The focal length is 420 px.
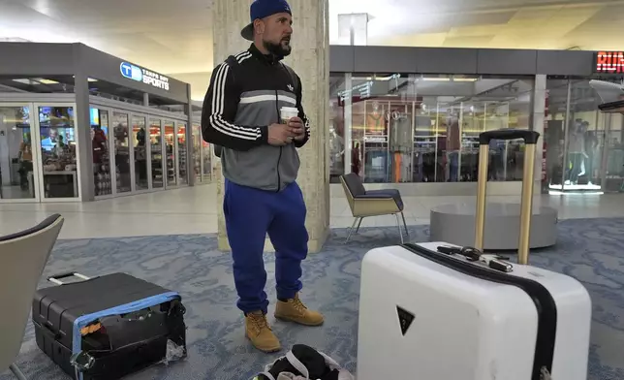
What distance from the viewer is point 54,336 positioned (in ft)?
5.95

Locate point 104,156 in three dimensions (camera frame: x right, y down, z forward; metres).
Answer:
(-4.82, -0.78, 9.73)

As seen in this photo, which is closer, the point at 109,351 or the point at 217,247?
the point at 109,351

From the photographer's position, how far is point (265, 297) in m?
2.14

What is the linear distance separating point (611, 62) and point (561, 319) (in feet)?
36.1

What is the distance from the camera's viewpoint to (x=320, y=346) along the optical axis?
2055 millimetres

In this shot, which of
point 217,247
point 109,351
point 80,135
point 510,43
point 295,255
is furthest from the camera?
point 510,43

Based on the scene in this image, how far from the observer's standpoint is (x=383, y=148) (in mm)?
10117

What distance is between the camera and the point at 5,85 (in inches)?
346

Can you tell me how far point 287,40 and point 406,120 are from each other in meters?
8.62

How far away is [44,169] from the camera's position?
898 centimetres

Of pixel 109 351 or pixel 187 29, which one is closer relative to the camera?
pixel 109 351

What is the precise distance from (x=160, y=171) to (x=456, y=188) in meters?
8.04

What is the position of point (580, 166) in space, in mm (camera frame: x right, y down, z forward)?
(6681, -590, 10422)

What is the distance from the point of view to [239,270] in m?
2.03

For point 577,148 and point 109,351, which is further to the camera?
point 577,148

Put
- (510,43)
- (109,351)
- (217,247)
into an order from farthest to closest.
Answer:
(510,43), (217,247), (109,351)

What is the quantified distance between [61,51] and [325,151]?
277 inches

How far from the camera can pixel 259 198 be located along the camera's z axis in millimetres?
1957

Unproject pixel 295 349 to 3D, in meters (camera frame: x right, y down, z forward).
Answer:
(-0.06, 0.61, 1.61)

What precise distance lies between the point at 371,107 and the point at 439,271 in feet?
30.0

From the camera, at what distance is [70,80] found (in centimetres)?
893

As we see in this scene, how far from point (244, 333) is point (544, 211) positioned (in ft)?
10.7
